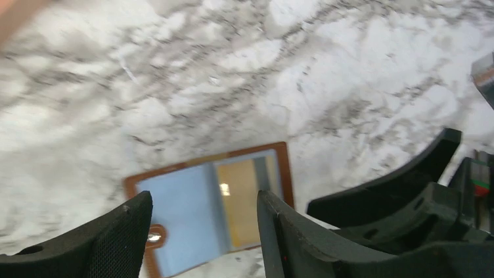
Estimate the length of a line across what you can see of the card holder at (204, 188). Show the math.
True size: about 9.8 cm
Opposite edges: (203, 157), (229, 252)
Size in pixels = sqrt((229 - 203)^2 + (252 - 157)^2) = 98 px
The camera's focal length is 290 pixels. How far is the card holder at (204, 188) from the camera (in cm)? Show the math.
Depth = focal length * true size / size in pixels = 290 * 9.8 / 98 = 29.0 cm
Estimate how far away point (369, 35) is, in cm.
34.0
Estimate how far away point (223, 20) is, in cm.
26.8
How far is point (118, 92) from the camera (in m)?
0.24
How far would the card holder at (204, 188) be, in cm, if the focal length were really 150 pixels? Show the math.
Depth = focal length * true size / size in pixels = 150 * 9.8 / 98 = 15.0 cm
